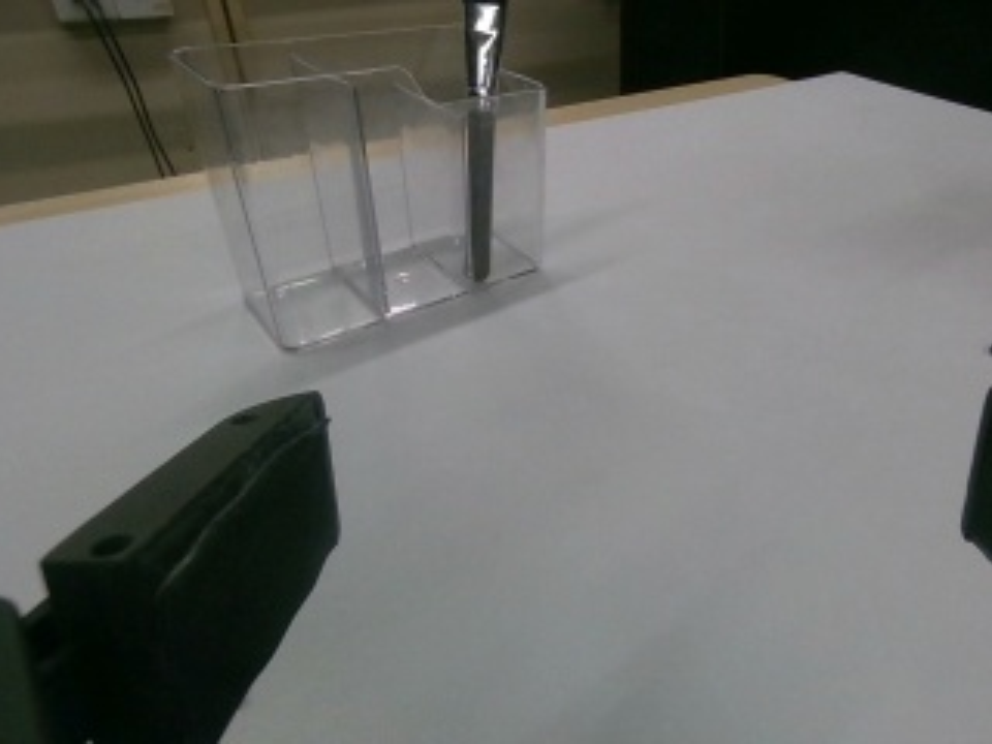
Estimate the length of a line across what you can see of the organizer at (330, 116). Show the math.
Actual size ≈ 13.1 cm
Opposite edges: (219, 205), (543, 108)
Size in the image = √((543 - 219)² + (205 - 108)²) = 338 px
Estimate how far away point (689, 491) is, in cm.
21.7
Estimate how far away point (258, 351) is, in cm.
26.7
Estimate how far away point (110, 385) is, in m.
0.247
